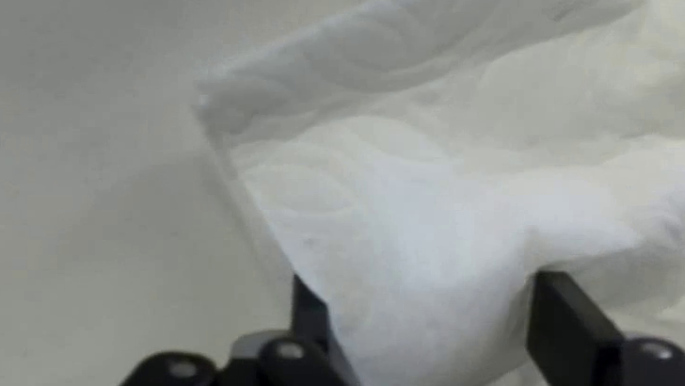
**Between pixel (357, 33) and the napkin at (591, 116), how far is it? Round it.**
Approx. 6 centimeters.

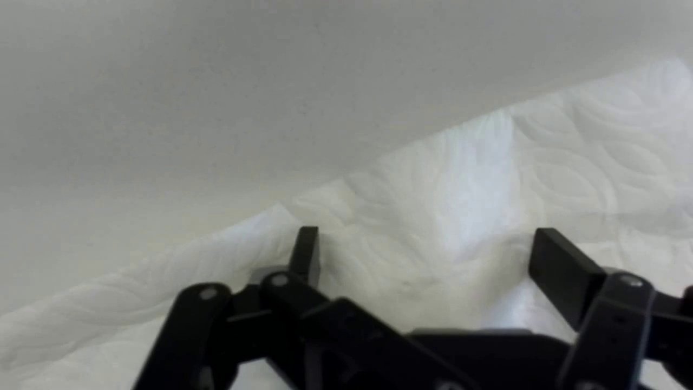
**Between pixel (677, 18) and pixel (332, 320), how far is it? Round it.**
Approx. 19 centimeters.

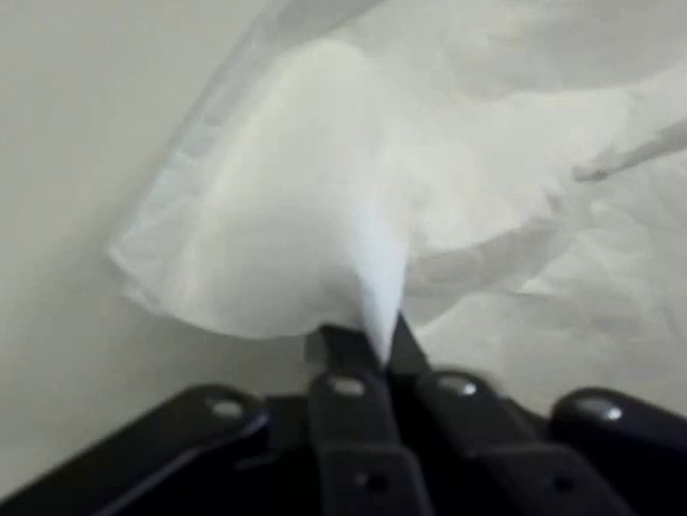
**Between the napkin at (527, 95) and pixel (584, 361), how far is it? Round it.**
Approx. 6 centimeters.

